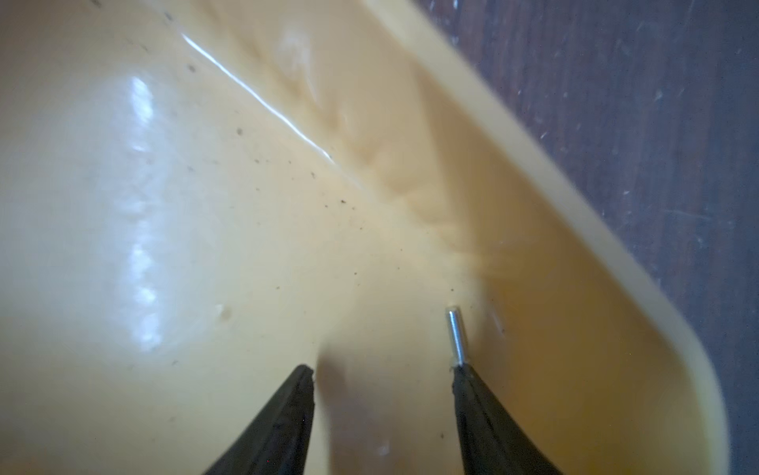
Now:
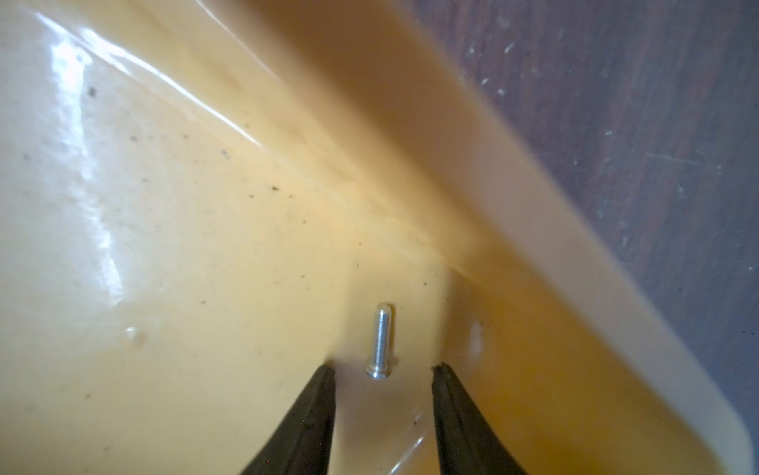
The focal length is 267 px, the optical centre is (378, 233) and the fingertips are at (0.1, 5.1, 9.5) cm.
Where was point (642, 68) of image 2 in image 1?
[644, 148]
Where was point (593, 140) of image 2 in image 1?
[614, 197]
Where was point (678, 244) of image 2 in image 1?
[711, 289]
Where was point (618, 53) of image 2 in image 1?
[622, 138]
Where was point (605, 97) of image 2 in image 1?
[618, 167]
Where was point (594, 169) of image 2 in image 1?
[620, 219]
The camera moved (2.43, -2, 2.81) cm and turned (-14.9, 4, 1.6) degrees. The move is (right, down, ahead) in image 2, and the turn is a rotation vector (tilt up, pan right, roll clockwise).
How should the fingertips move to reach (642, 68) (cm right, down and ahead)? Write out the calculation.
Match in image 1: (644, 148)
Lens distortion: small
Corrected for the turn = (644, 148) rotated by (14.9, -4, -1.6) degrees = (636, 64)
Disparity in x = 636 - 642 = -6 px, too small to triangulate
Estimated depth ≈ 9.2 cm
Right of the camera ≈ 9.2 cm
Down from the camera ≈ -5.4 cm
From the fingertips = (right, down, depth) - fingertips = (9.2, -5.4, 9.2) - (0.1, 5.1, 9.5) = (9.1, -10.5, -0.3) cm
Between the fingers? no
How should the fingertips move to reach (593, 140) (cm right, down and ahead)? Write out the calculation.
Match in image 1: (614, 197)
Lens distortion: small, but non-square pixels can throw off triangulation
Estimated depth ≈ 9.6 cm
Right of the camera ≈ 7.7 cm
Down from the camera ≈ -3.1 cm
From the fingertips = (right, down, depth) - fingertips = (7.7, -3.1, 9.6) - (0.1, 5.1, 9.5) = (7.6, -8.2, 0.1) cm
Between the fingers? no
